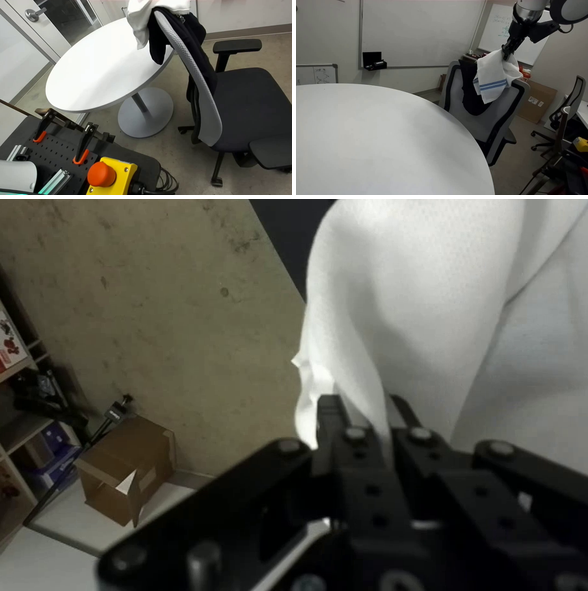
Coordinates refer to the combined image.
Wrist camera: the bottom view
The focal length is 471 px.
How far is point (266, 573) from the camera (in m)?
0.110
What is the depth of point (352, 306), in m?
0.185
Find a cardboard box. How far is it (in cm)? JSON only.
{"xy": [129, 444], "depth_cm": 213.7}
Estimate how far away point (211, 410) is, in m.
1.954
